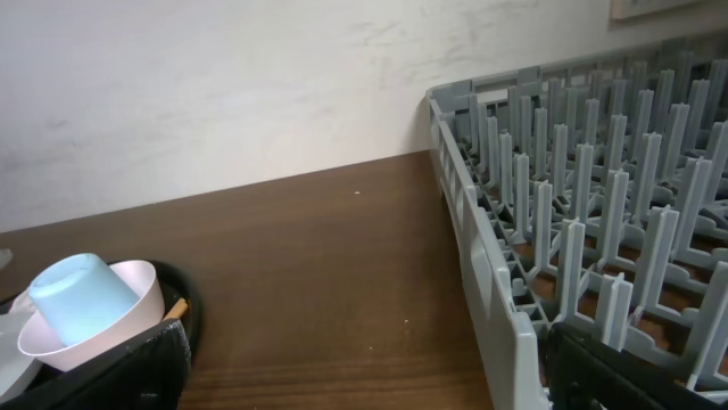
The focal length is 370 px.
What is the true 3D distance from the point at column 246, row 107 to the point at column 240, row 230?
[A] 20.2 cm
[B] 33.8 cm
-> [A] 20.2 cm
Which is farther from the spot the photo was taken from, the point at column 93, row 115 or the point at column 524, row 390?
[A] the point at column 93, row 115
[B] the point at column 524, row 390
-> [A] the point at column 93, row 115
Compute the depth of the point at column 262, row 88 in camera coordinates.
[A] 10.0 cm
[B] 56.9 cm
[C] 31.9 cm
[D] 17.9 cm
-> [B] 56.9 cm
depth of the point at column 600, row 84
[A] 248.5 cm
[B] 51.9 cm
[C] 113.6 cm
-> [B] 51.9 cm
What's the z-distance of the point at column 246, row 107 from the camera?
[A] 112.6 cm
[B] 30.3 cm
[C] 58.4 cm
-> [C] 58.4 cm
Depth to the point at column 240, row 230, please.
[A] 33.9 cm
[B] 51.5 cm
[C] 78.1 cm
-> [B] 51.5 cm
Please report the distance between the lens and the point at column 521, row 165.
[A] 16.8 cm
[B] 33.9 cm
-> [B] 33.9 cm
